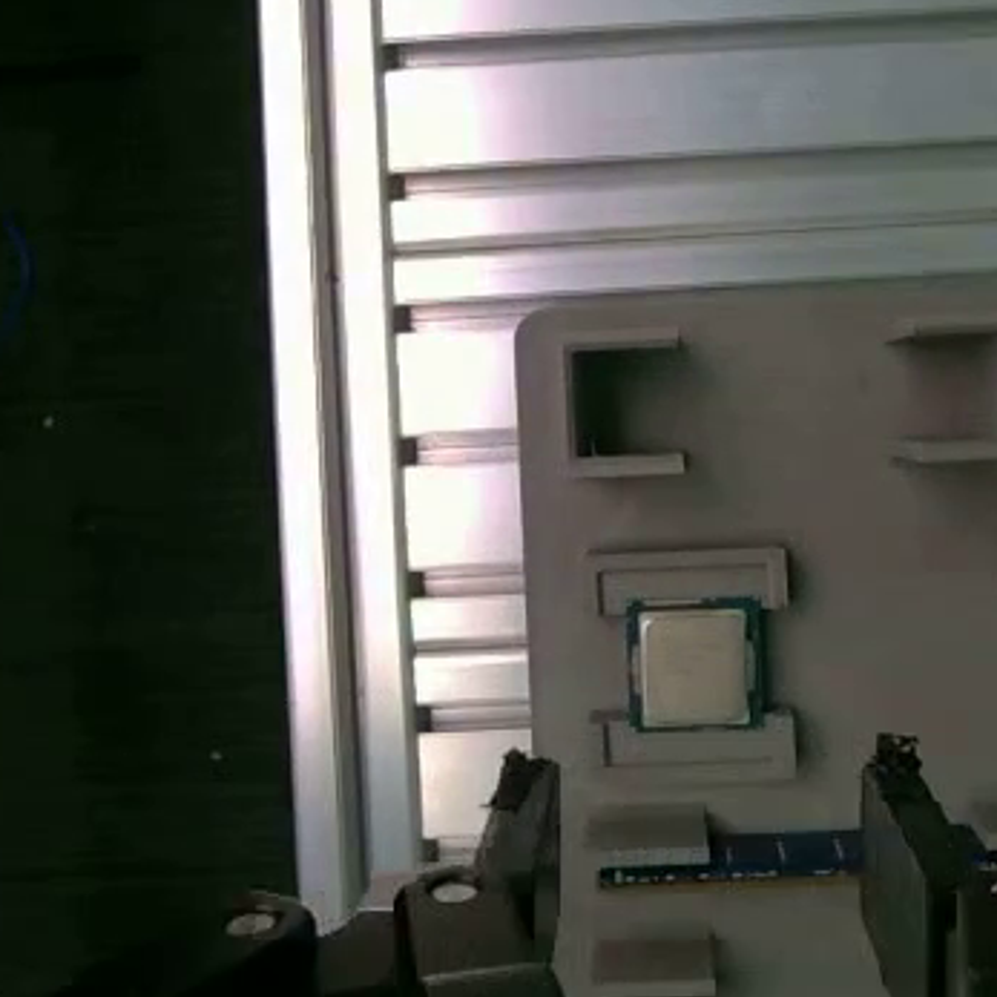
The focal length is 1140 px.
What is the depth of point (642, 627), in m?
0.32
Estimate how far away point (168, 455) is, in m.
1.21
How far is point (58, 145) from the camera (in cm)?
122.3
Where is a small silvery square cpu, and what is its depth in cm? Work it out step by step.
Position in the image: (693, 650)
Endpoints: (631, 666), (760, 662)
Size in pixels = sqrt((760 - 631)^2 + (666 - 662)^2) = 129 px
Actual size: about 3.6 cm
Depth = focal length * actual size / size in pixels = 1140 * 3.6 / 129 = 31.8 cm
